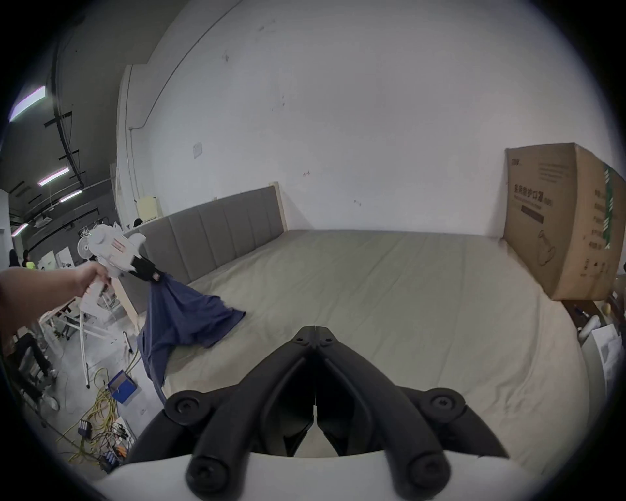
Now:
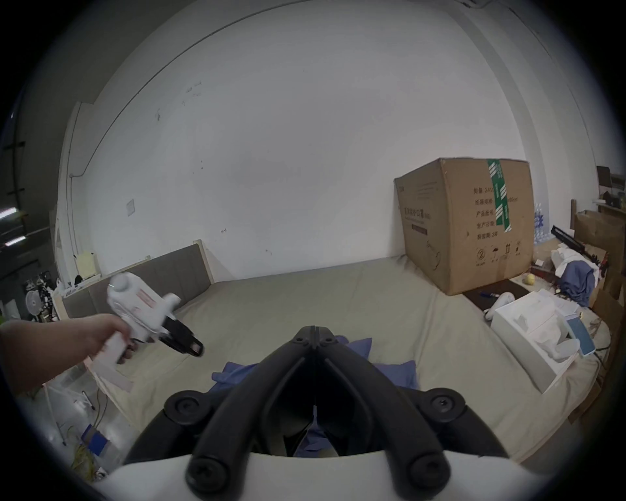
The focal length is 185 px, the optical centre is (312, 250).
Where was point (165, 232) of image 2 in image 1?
[236, 173]
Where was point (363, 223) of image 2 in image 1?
[468, 191]
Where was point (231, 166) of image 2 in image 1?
[320, 104]
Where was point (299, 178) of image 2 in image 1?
[402, 124]
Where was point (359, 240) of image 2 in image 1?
[461, 208]
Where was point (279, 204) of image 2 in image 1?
[376, 150]
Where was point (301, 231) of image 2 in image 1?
[399, 185]
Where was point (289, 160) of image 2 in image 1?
[390, 103]
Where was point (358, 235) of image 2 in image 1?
[461, 203]
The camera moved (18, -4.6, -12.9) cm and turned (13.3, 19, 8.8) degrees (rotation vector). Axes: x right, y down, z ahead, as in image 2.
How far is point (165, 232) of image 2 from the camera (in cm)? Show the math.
Match in image 1: (236, 173)
Lens distortion: too large to triangulate
Depth by eye ≈ 143.2 cm
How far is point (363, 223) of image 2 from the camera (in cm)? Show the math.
Match in image 1: (468, 191)
Lens distortion: too large to triangulate
Depth by eye ≈ 115.9 cm
